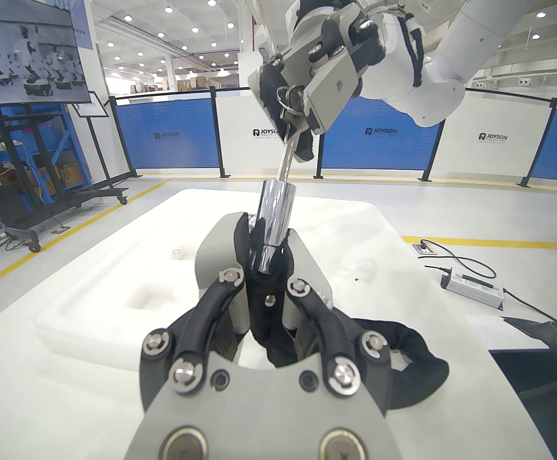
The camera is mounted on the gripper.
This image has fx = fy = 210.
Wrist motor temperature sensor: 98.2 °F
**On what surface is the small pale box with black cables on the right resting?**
The small pale box with black cables is resting on the white tabletop.

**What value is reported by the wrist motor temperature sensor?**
The wrist motor temperature sensor reports 98.2 °F.

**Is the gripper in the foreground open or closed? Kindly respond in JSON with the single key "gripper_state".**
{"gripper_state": "closed"}

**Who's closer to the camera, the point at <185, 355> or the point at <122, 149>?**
point at <185, 355>

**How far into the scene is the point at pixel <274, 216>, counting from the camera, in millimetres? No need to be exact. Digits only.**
115

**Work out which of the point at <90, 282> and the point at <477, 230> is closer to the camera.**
point at <90, 282>

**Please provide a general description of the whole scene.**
Two robotic grippers meet above a white work surface, with a shiny silver cylinder and black material between them. A large white tray-like piece with recesses lies on the surface. Behind it, blue and white barrier panels enclose the area within a bright indoor hall, and a large screen on a wheeled stand is at the left.

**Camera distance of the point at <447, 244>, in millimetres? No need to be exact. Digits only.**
1489

